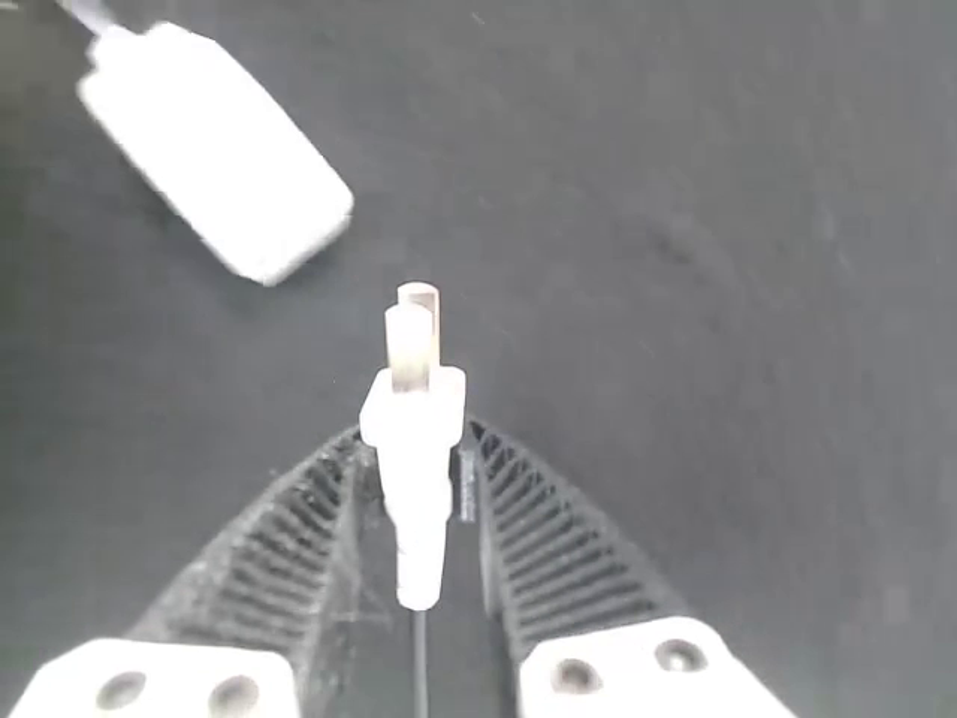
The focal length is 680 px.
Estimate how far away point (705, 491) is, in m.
0.197
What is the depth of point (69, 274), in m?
0.157
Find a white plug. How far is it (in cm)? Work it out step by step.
Position in the image: (190, 118)
Edge pixels: (140, 171), (247, 73)
Span in pixels = √((247 - 140)² + (171 - 73)²) = 145 px
Physical span ≈ 3.1 cm
Depth = focal length × physical span / span in pixels = 680 × 3.1 / 145 = 14.5 cm
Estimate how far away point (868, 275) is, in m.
0.213
